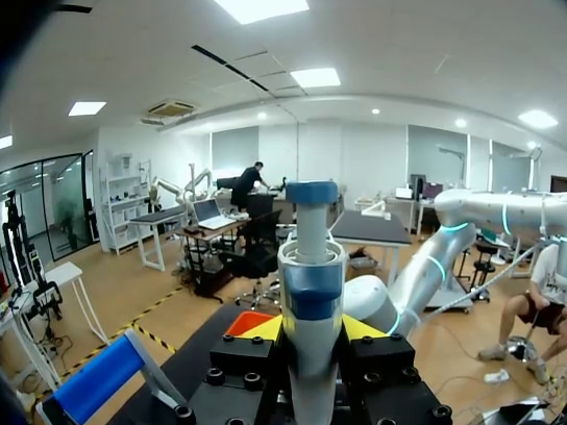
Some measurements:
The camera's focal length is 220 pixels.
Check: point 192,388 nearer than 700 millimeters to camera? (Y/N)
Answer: Y
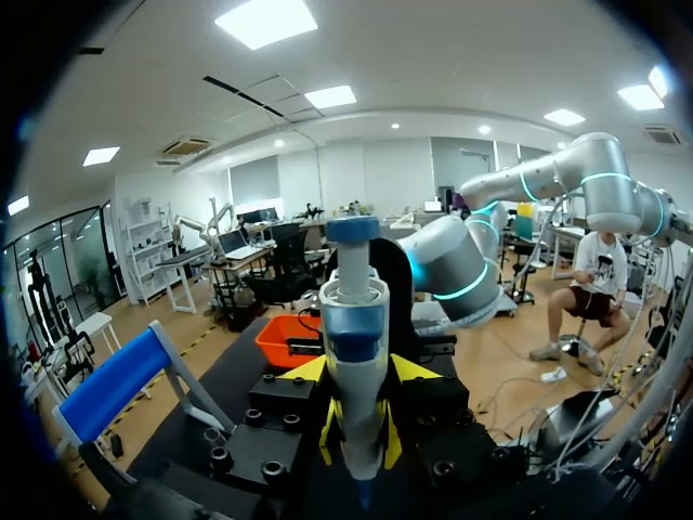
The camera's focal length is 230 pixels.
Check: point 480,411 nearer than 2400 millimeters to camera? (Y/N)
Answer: Y
